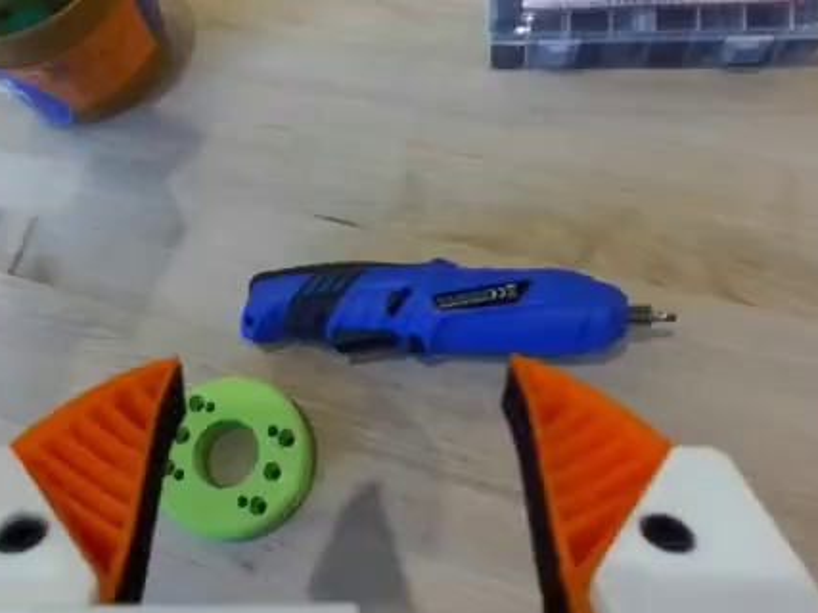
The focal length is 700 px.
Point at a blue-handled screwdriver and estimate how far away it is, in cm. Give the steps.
Location: (435, 307)
Edge pixels: (248, 303), (660, 311)
Span in the image = √((660 − 248)² + (311 − 303)²) = 412 px
Actual span ≈ 22.1 cm
Distance = focal length × actual span ÷ span in the image = 700 × 22.1 ÷ 412 = 37.5 cm
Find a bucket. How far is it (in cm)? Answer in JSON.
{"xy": [77, 66], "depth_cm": 45.6}
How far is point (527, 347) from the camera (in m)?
0.358
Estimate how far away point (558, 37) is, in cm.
41.6
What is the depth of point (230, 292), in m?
0.438
